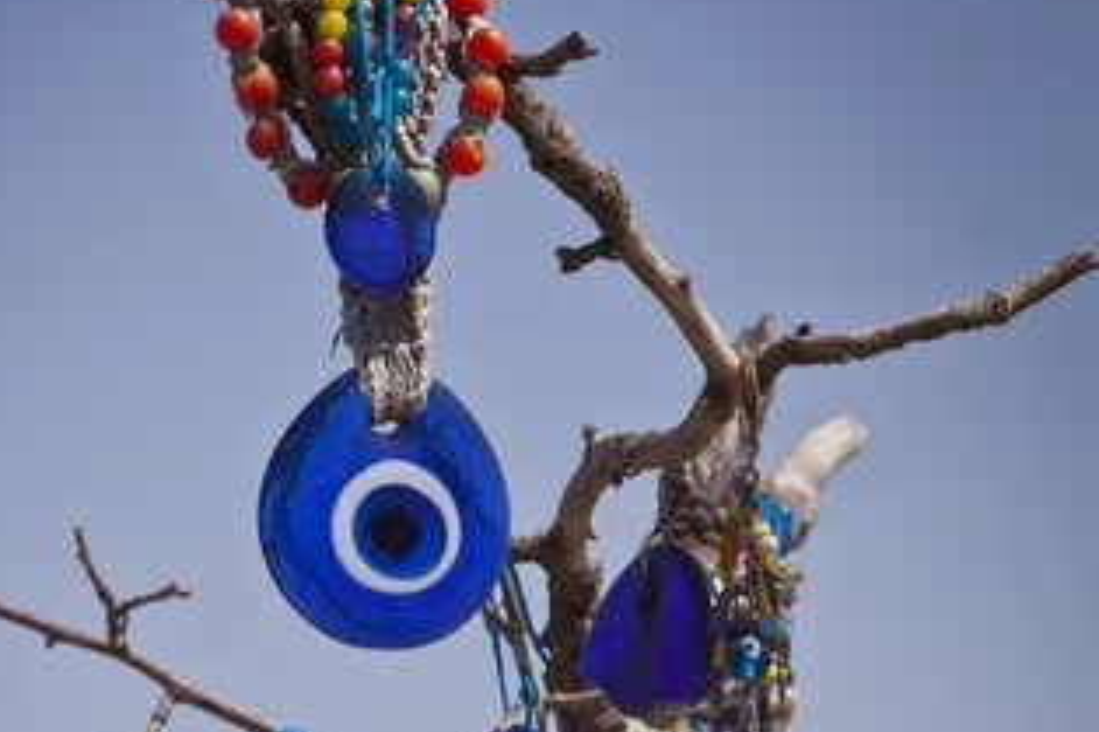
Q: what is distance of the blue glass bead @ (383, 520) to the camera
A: Around 127 cm.
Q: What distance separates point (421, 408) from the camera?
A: Somewhere near 127 cm.
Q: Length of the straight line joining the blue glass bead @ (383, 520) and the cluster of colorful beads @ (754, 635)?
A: roughly 19 cm
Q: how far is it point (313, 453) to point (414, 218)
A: It's about 10 cm.
